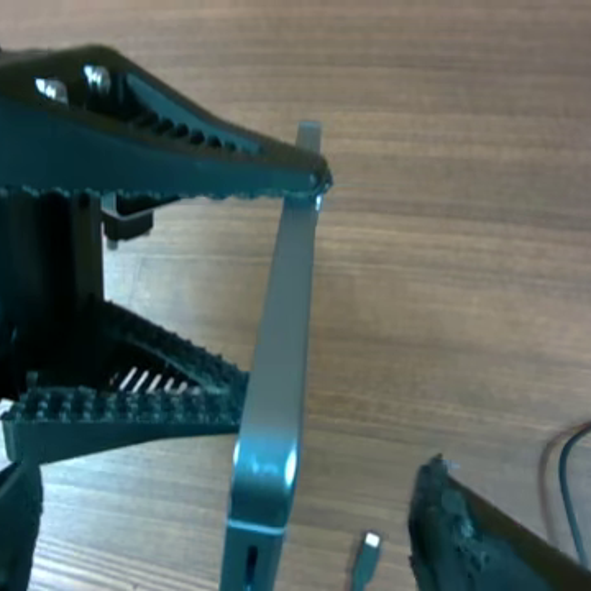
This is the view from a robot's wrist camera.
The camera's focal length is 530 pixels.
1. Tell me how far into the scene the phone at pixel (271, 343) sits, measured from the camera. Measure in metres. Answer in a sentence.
Looking through the camera, the phone is about 0.079 metres away.
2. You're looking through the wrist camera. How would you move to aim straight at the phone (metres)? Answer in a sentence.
To aim the arm at the phone, jog it 0.007 metres right and 0.032 metres up.
